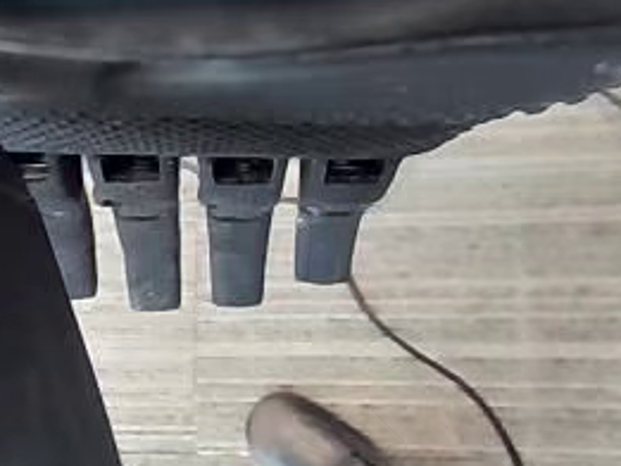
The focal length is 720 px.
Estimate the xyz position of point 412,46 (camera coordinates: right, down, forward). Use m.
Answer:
(0.009, -0.017, 0.066)

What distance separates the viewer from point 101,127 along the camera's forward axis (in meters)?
0.082

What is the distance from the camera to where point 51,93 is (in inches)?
2.78

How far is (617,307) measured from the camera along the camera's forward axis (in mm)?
655

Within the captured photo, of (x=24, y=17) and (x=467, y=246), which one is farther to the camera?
(x=467, y=246)

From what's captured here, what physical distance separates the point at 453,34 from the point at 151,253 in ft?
0.305

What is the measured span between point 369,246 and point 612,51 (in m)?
0.601

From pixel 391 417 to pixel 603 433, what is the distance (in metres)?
0.173

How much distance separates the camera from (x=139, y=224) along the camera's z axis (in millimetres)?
135

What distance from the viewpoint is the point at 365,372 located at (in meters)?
0.654

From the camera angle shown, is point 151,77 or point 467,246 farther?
point 467,246

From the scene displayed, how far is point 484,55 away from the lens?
68 millimetres

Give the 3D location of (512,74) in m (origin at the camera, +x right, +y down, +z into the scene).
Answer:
(0.019, -0.015, 0.072)

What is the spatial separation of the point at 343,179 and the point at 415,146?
0.035 m

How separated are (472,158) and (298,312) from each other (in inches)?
8.26

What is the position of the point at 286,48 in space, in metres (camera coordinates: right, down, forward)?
(-0.002, -0.016, 0.063)

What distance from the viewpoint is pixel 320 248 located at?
0.167m

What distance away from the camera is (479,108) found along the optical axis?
0.078m

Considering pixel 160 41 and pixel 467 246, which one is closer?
pixel 160 41

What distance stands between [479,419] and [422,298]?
112 millimetres

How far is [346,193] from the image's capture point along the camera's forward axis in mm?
139
